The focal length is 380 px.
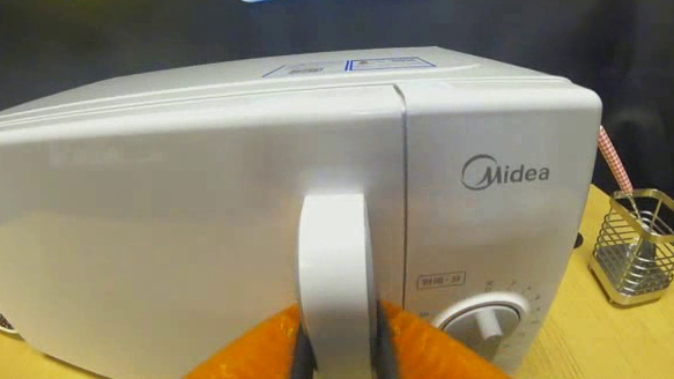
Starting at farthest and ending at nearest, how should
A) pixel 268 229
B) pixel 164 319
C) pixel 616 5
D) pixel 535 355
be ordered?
pixel 616 5, pixel 535 355, pixel 164 319, pixel 268 229

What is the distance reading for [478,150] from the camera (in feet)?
0.374

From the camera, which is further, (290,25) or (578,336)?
(290,25)

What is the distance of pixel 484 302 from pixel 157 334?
153 mm

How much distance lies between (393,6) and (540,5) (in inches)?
9.47

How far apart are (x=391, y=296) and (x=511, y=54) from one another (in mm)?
523

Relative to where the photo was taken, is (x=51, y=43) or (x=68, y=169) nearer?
(x=68, y=169)

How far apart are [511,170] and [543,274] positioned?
0.203ft

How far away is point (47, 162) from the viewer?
120mm

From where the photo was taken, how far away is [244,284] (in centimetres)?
13.9

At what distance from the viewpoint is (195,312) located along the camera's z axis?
0.149 meters

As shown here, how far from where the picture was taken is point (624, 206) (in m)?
0.308

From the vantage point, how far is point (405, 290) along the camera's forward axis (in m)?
0.141

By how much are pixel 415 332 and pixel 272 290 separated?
57mm

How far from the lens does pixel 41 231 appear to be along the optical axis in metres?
0.137

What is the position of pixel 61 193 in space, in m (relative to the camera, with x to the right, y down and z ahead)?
(-0.113, 0.005, 0.126)

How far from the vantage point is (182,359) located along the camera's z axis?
0.169m

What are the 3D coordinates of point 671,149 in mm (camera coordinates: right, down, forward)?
(572, -61, 457)

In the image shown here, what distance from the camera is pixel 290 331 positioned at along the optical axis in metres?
0.117

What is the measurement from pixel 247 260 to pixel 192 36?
1.714 feet

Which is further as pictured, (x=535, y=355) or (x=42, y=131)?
(x=535, y=355)

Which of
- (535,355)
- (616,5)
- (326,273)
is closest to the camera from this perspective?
(326,273)

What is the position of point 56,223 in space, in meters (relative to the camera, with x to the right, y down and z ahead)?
(-0.124, 0.021, 0.134)
